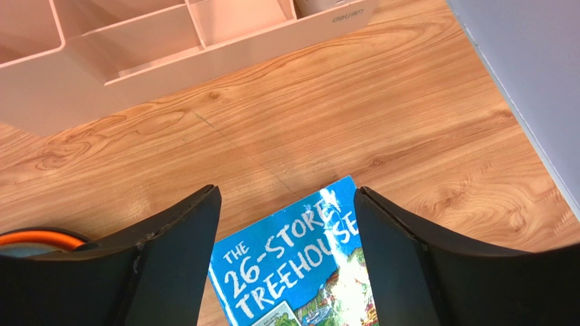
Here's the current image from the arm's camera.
If I'm looking through this camera, how far away is the blue book seen at (306, 265)?
A. 12 centimetres
B. 21 centimetres
Answer: B.
What's the distance to the spot at pixel (441, 36) from the camera position?
A. 15 centimetres
B. 29 centimetres
Answer: B.
What depth does the camera see the spot at pixel (113, 77) at?
A. 16 centimetres
B. 10 centimetres
C. 24 centimetres
Answer: C.
Can you tell how far the spot at pixel (70, 69) is from the camera?
A. 37 centimetres
B. 19 centimetres
Answer: B.
Along the viewing direction, how far away is the spot at pixel (56, 137)?
A. 15 centimetres
B. 9 centimetres
C. 5 centimetres
D. 25 centimetres
Answer: D.
